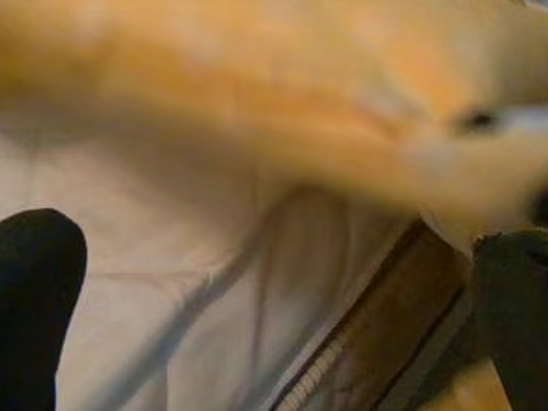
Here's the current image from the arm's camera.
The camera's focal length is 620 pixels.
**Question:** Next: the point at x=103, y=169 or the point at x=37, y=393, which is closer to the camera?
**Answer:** point at x=37, y=393

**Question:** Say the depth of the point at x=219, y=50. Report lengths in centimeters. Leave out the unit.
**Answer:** 20

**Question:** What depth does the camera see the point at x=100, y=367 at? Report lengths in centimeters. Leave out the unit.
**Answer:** 26

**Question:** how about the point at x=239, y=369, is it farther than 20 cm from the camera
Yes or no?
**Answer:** Yes.

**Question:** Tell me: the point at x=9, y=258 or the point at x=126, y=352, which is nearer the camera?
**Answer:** point at x=9, y=258

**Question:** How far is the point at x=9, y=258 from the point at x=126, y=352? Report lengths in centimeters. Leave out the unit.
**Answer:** 20

